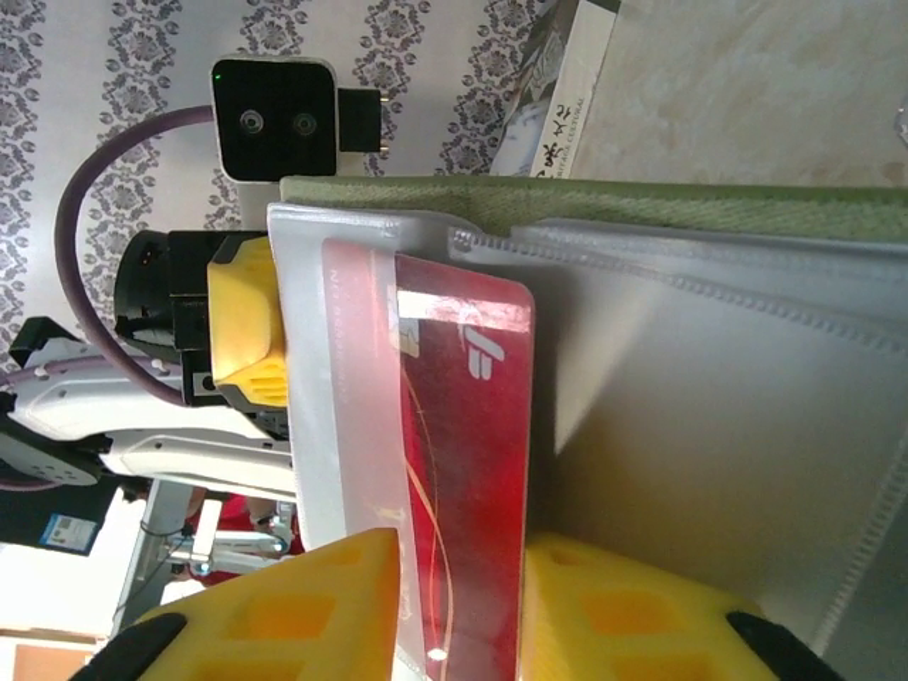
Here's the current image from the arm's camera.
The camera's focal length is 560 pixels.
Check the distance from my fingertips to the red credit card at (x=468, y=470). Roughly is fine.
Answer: Around 2 cm to the red credit card at (x=468, y=470).
